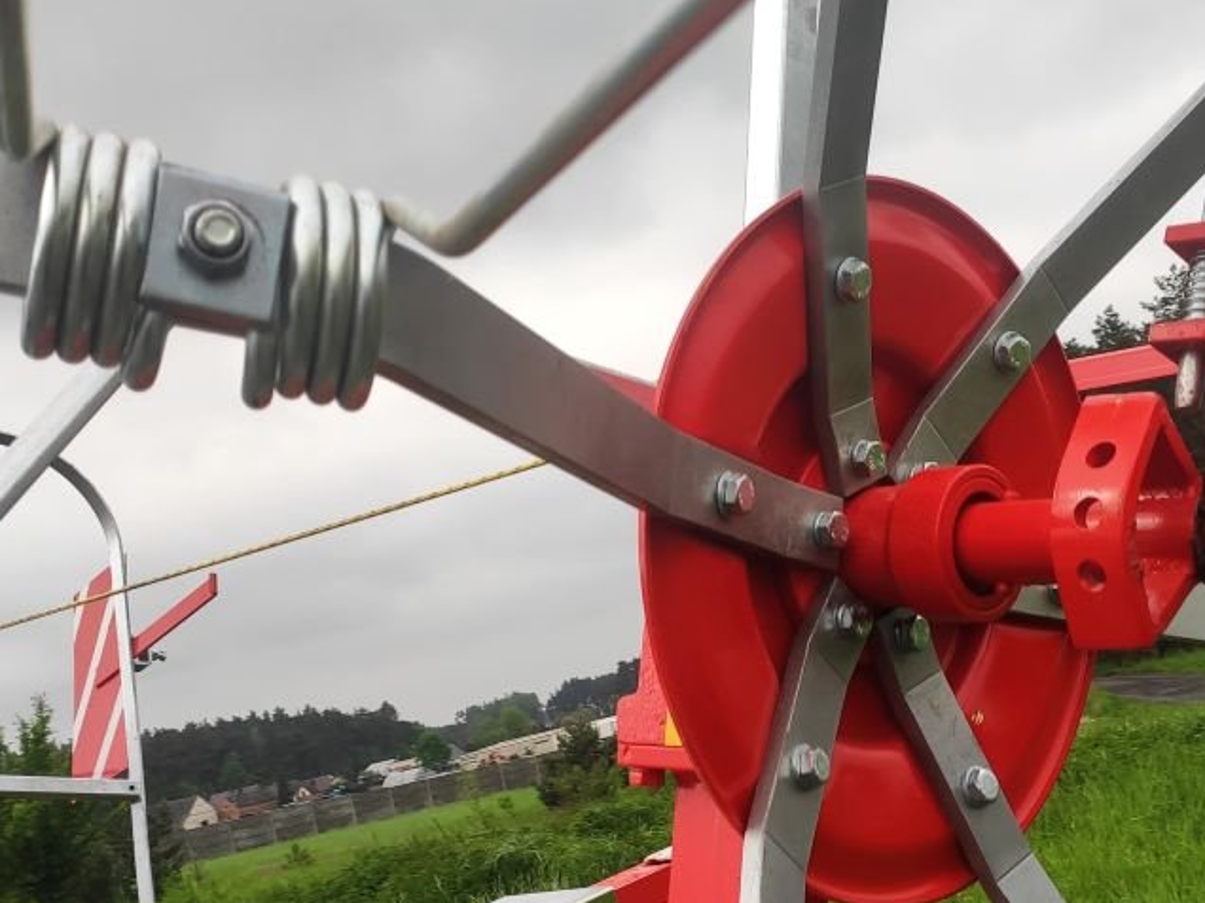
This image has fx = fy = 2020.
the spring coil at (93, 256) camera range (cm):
68.5
